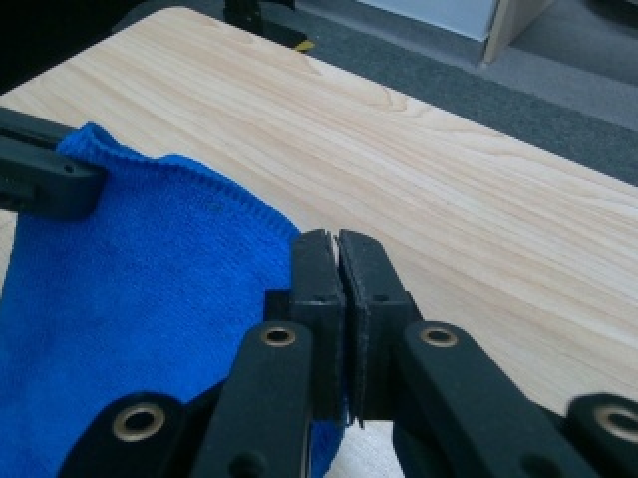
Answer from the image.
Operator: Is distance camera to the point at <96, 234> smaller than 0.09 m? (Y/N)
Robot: N.
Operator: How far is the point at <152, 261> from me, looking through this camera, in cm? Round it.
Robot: 14 cm.
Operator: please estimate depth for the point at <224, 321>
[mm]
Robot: 136 mm.
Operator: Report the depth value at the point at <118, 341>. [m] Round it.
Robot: 0.15 m.
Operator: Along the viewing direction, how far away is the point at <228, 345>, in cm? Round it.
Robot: 13 cm.
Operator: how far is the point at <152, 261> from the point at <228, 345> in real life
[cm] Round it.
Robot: 4 cm.
